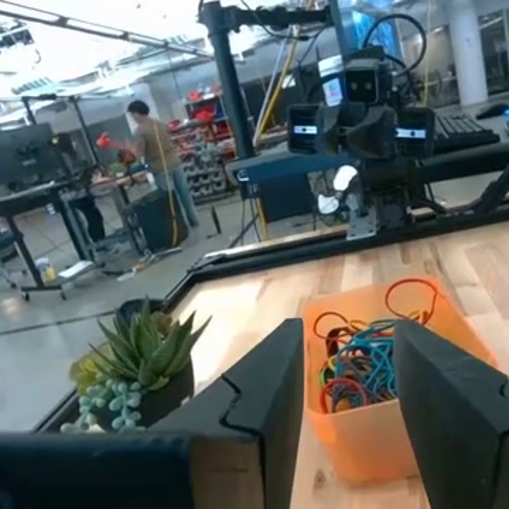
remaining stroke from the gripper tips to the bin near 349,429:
102 millimetres
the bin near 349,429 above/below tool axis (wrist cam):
Down by 114 millimetres
